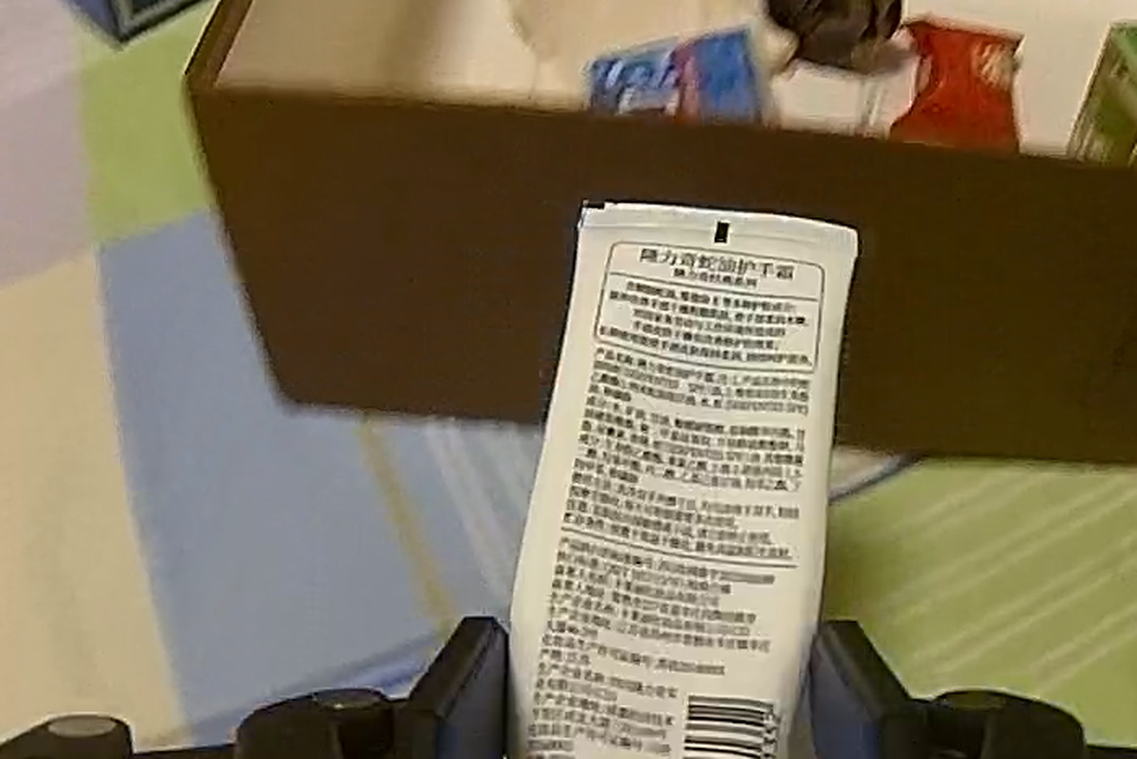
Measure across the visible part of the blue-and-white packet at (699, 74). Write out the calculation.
Actual span ≈ 5.2 cm
Opposite edges: (587, 74), (762, 74)
Span in pixels = 762 − 587 = 175 px
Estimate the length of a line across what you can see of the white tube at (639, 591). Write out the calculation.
Actual span ≈ 4.0 cm
Opposite edges: (514, 578), (819, 610)
Span in pixels = √((819 − 514)² + (610 − 578)²) = 307 px
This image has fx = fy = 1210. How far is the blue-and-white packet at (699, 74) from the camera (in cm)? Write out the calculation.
Depth = focal length × actual span ÷ span in pixels = 1210 × 5.2 ÷ 175 = 36.0 cm
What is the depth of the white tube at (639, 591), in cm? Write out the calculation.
Depth = focal length × actual span ÷ span in pixels = 1210 × 4.0 ÷ 307 = 15.8 cm
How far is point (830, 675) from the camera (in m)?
0.13
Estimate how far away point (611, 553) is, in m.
0.16
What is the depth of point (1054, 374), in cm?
29.7
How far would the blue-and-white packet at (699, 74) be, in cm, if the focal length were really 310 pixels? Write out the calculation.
Depth = focal length × actual span ÷ span in pixels = 310 × 5.2 ÷ 175 = 9.2 cm
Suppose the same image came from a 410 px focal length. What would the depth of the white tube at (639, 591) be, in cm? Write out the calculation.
Depth = focal length × actual span ÷ span in pixels = 410 × 4.0 ÷ 307 = 5.3 cm
